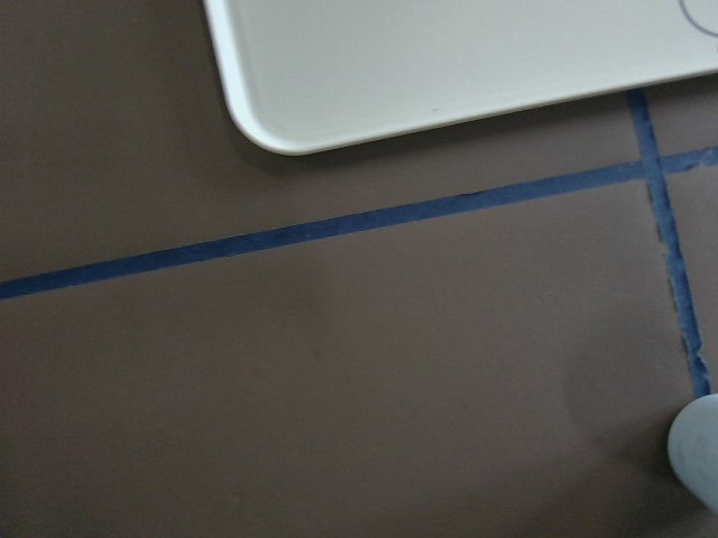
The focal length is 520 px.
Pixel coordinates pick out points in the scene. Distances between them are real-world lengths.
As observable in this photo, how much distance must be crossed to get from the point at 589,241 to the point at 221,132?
8.18 inches

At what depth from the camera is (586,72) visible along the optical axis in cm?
27.8

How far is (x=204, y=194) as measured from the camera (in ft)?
0.94

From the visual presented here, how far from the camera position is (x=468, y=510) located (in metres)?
0.28

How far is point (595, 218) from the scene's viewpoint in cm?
28.0

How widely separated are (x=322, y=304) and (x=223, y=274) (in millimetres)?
57

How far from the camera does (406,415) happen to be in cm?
28.2

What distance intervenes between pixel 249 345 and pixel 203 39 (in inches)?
6.69

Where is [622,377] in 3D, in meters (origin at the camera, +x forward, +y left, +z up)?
(0.279, -0.140, -0.056)

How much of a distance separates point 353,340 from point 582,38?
0.20 m

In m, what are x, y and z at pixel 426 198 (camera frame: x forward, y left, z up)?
(0.282, -0.036, 0.040)

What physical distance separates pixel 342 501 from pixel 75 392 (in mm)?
159

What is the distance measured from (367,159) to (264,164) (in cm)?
5.6

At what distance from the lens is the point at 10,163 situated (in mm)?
289

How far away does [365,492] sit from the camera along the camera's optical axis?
0.28 m

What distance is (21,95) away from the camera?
0.29 m

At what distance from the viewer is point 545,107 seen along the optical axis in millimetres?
281

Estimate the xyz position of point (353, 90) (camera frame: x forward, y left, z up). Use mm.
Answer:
(282, 3, 98)
